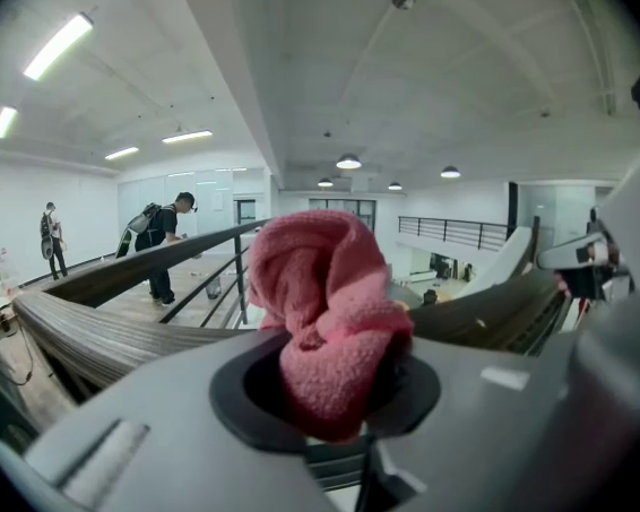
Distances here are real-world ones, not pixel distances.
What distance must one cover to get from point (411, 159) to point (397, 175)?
155.4 centimetres

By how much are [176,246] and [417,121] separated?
17.428 feet

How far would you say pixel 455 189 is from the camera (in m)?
4.764

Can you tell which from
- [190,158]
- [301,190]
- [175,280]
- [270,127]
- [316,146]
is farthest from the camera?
[301,190]

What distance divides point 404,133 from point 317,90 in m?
2.939

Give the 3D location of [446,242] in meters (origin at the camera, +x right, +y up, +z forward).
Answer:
(4.635, 0.415, 5.425)

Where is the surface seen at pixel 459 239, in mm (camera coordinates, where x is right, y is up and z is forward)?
(4744, 479, 4827)

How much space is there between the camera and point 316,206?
25.373ft

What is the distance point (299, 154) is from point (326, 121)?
2.110 meters

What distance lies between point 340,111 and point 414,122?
1.990 metres

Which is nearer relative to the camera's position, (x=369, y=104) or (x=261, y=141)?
(x=261, y=141)

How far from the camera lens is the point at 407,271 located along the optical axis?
9.003m

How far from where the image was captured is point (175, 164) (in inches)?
136.97

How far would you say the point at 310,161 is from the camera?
6.111 metres

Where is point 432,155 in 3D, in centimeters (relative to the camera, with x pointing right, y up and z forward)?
(412.1, 354.8, 486.4)

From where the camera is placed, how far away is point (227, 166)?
3846 millimetres

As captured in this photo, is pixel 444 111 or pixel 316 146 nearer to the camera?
pixel 444 111

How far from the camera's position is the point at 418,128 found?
3.507m

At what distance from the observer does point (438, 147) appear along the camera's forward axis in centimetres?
421.8

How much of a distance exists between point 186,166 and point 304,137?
356.7cm

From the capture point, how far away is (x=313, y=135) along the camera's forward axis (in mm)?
4207

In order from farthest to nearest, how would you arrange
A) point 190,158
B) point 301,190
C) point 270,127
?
point 301,190 > point 190,158 > point 270,127

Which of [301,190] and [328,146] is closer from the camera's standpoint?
[328,146]
